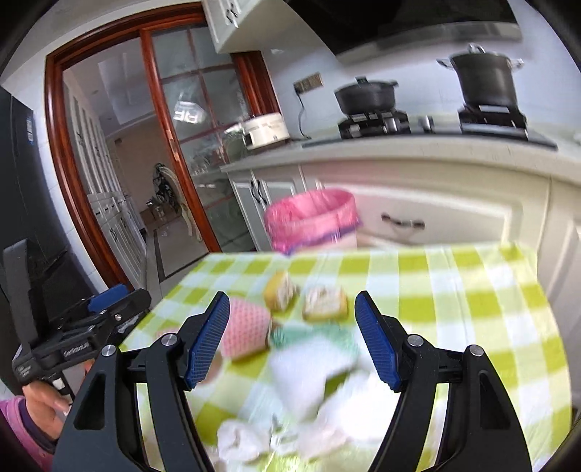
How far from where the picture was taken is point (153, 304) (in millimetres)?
1633

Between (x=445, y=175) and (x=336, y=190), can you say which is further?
(x=336, y=190)

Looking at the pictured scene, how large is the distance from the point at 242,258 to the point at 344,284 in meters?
0.30

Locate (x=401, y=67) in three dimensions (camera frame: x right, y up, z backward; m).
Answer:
(0.498, 0.784, -0.697)

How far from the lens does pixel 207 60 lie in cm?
118.2

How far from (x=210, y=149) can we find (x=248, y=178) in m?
0.56

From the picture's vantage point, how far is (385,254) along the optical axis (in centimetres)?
41.5

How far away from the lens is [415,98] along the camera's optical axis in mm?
745

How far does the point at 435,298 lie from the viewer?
11.02 inches

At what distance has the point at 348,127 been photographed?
0.74 meters

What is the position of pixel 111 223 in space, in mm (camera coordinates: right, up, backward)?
(-1692, 160, -1593)

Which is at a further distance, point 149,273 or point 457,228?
point 149,273

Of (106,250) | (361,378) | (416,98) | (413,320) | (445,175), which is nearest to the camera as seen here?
(361,378)

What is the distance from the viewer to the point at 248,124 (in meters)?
1.24

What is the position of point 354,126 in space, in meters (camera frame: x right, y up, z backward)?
(0.232, 0.425, -0.737)

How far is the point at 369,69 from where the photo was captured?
2.710 feet

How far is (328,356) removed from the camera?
186 mm

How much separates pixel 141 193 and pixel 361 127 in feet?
17.55

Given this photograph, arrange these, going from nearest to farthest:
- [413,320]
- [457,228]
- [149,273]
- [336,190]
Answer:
1. [413,320]
2. [457,228]
3. [336,190]
4. [149,273]

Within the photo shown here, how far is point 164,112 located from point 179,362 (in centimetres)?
156.1

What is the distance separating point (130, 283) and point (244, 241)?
3.141 ft

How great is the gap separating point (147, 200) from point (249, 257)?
530.7 centimetres

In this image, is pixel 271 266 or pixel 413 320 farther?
pixel 271 266
